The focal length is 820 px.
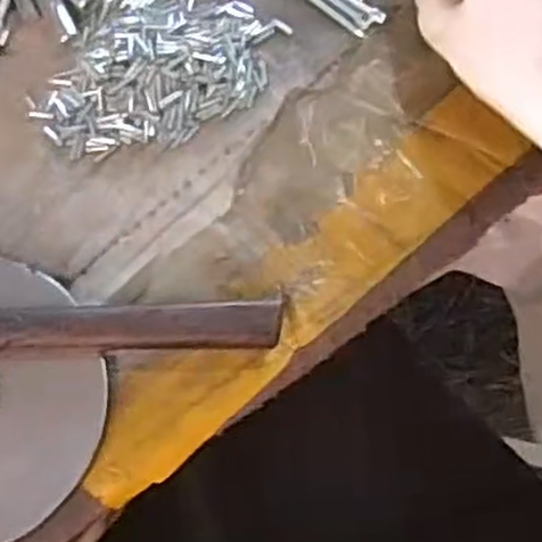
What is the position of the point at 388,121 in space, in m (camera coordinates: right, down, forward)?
(0.056, -0.072, 0.401)

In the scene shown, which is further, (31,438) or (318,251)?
(318,251)

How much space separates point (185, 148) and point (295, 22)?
0.282 feet

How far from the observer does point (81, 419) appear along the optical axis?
0.348 meters

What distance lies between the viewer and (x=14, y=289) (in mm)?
364

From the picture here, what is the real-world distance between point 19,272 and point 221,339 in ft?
0.334

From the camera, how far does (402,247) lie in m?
0.379

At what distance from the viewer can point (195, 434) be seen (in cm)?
35.6

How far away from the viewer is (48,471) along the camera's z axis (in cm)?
34.4

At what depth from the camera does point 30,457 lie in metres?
0.344

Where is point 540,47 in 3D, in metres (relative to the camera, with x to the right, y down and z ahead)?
(0.107, -0.089, 0.336)

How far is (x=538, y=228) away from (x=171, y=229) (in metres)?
0.355

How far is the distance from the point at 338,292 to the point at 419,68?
0.396ft

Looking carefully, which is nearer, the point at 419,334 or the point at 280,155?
the point at 280,155

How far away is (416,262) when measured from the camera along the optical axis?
379 millimetres

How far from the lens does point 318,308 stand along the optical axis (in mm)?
373

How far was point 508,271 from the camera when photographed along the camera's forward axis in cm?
65.4

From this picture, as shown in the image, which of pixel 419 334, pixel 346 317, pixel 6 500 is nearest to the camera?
pixel 6 500

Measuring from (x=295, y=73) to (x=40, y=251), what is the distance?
0.495 feet

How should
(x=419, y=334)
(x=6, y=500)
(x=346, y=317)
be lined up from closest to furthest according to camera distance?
(x=6, y=500) → (x=346, y=317) → (x=419, y=334)

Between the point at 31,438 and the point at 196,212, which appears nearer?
the point at 31,438

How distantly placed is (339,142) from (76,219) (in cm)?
13.1

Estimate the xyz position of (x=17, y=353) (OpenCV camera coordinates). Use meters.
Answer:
(-0.111, 0.036, 0.353)
